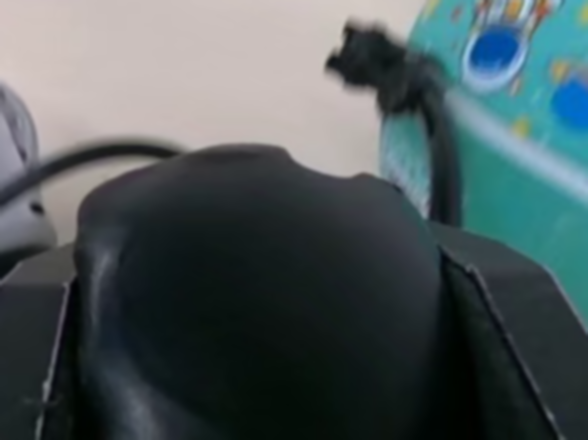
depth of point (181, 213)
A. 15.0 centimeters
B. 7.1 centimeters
B
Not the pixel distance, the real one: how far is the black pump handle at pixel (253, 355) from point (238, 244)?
1.0 centimeters
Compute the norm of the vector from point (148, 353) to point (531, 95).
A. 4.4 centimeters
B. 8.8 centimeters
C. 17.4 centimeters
C
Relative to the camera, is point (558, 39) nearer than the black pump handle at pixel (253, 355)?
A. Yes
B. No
B
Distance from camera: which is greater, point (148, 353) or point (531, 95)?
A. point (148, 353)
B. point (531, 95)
B
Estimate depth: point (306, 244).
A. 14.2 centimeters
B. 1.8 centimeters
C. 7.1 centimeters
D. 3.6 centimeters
C
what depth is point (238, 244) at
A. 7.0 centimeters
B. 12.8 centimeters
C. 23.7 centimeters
A
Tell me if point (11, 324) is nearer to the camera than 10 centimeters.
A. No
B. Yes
B
